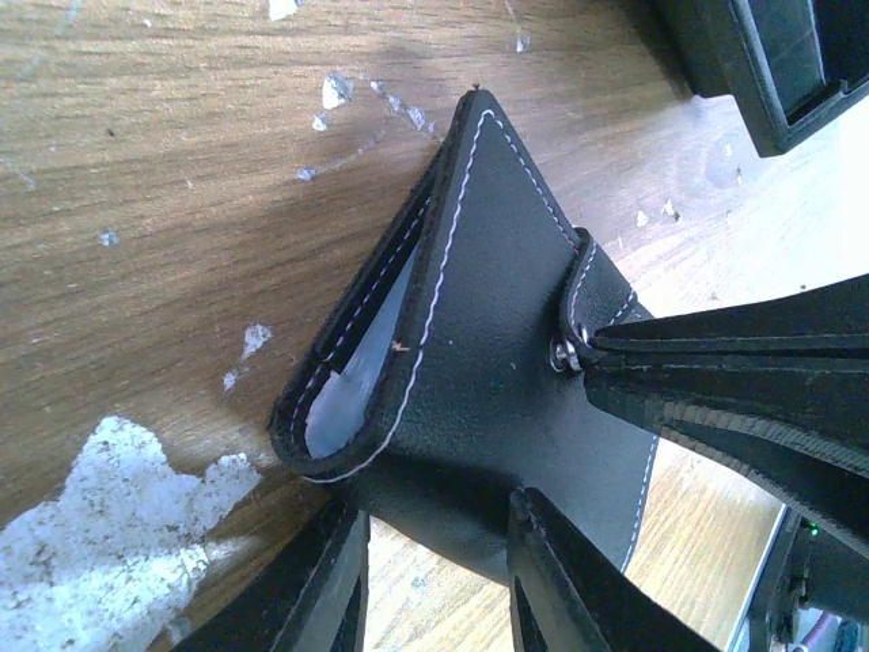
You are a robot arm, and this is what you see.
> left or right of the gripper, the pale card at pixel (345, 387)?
left
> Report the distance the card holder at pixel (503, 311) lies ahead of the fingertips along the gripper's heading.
approximately 1.2 cm
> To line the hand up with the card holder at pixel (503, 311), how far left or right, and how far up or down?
1.1 cm to the right and 3.6 cm up
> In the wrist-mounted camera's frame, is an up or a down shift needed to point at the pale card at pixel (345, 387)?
up
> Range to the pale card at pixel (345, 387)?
approximately 8.5 cm
